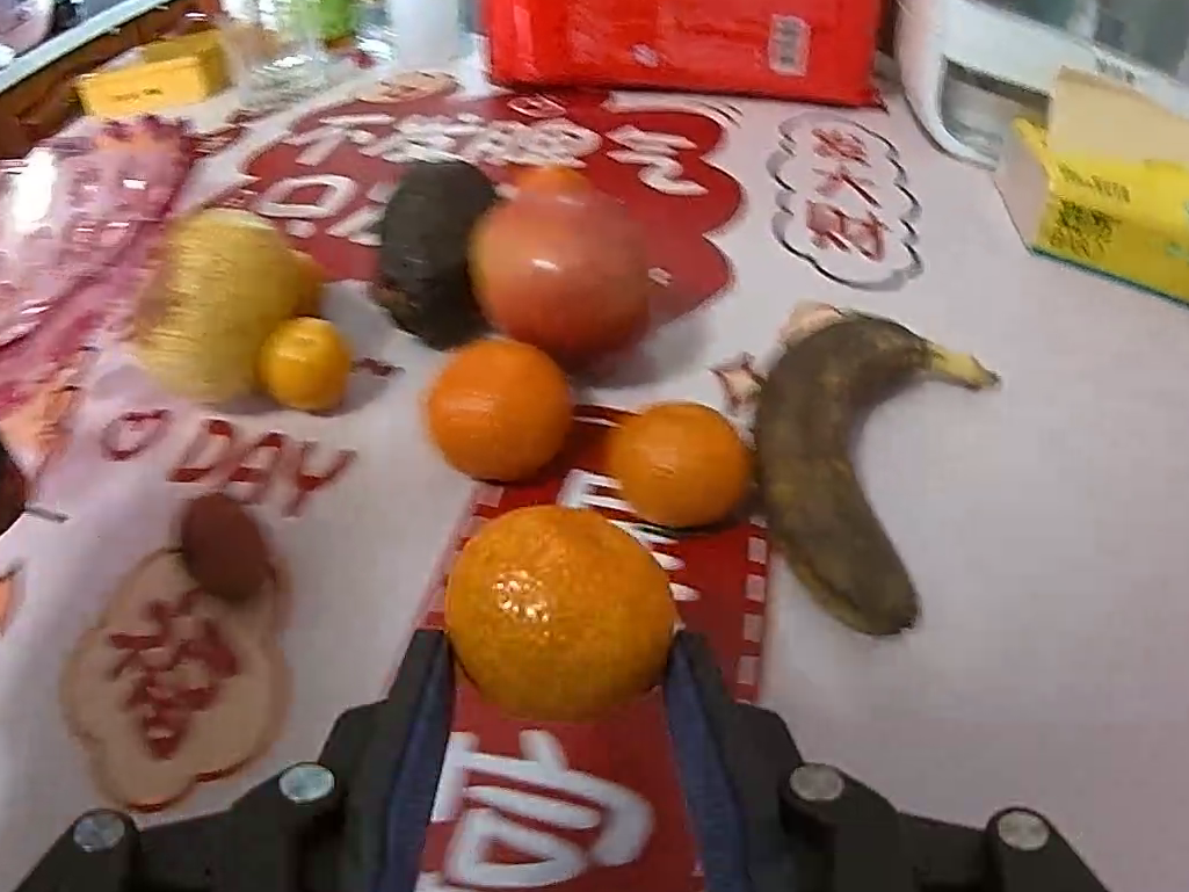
To narrow the gap between the brown elongated fruit at (835, 374) and the orange at (558, 604) by nudging only the orange at (558, 604), which side of the orange at (558, 604) do you touch, left or right, in the camera's view?
Answer: left
Scanning upward from the bottom edge of the image, which of the brown elongated fruit at (835, 374) or the orange at (558, 604) do you hit last?
Answer: the brown elongated fruit
Knock the orange at (558, 604) into the brown elongated fruit at (835, 374): which way does the brown elongated fruit at (835, 374) go on camera, right or left?
Answer: right
If this picture were rotated 90 degrees counterclockwise, which of the orange at (558, 604) or the brown elongated fruit at (835, 374) would be further left?
Answer: the brown elongated fruit
